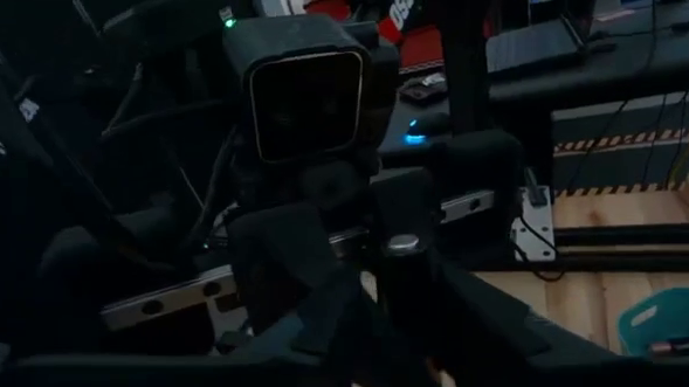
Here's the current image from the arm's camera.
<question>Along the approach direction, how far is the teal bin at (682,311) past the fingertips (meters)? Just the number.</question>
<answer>0.224</answer>
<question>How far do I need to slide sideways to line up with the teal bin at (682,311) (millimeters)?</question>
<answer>right by 316</answer>
